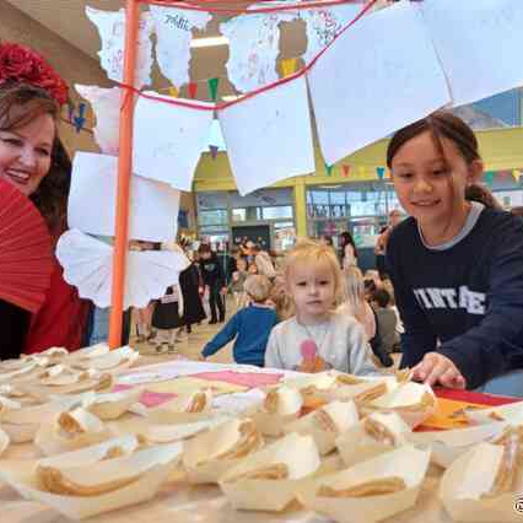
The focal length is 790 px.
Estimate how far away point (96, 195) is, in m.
1.630
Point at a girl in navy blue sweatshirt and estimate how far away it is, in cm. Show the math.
Position in the image: (468, 271)
Edge pixels: (411, 124), (512, 394)
Apparent span = sqrt((512 - 411)**2 + (394 - 124)**2) = 288 px
Actual span ~ 61.4 cm
Depth = focal length * actual span / apparent span = 790 * 61.4 / 288 = 168.4 cm
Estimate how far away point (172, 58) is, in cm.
159.9
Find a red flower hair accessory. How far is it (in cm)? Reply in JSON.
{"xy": [10, 69], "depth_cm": 173.1}
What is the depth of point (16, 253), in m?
1.571
